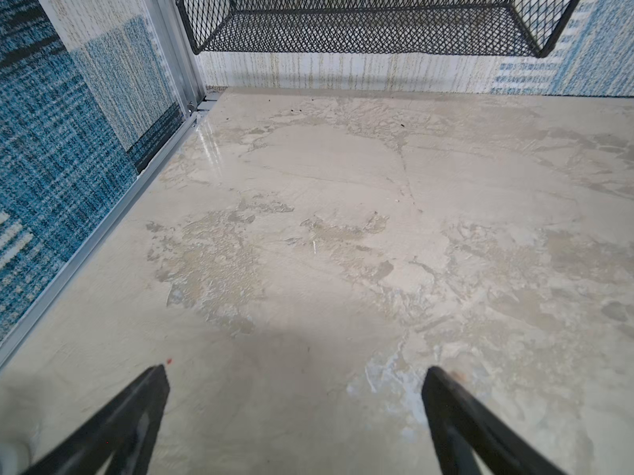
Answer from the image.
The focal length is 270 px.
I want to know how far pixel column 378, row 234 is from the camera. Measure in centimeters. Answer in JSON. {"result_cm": 22.5}
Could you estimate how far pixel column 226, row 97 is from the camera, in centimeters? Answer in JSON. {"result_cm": 37.7}
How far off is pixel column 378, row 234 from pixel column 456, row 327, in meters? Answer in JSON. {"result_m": 0.081}
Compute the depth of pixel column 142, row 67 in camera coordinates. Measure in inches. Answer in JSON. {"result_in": 13.1}
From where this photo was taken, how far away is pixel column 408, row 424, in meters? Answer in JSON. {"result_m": 0.149}
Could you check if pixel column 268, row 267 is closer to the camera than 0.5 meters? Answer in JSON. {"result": true}
